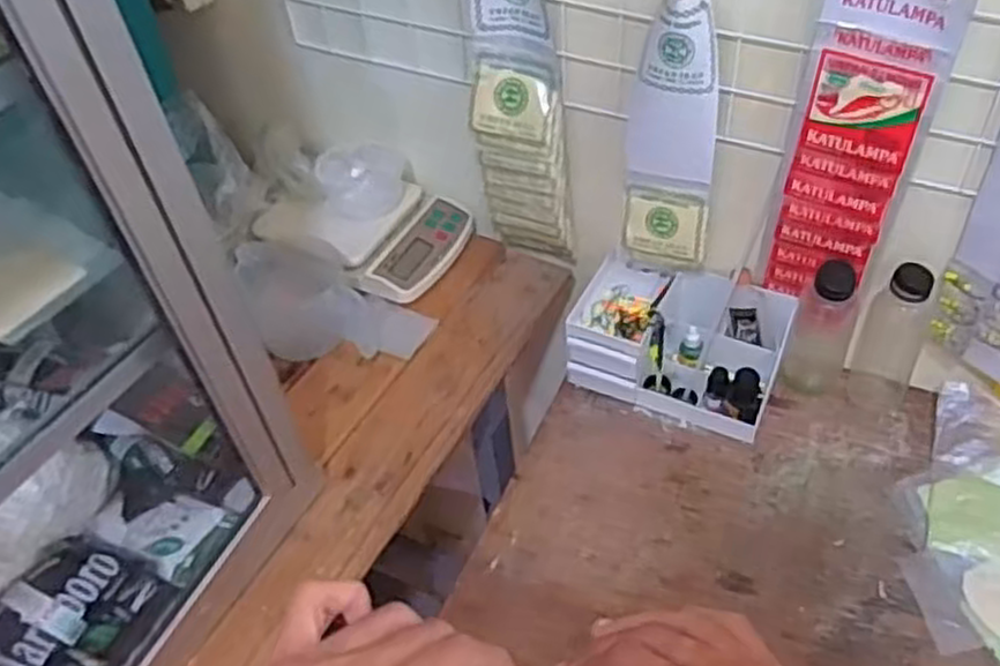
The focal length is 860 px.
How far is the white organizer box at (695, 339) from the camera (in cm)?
98.9
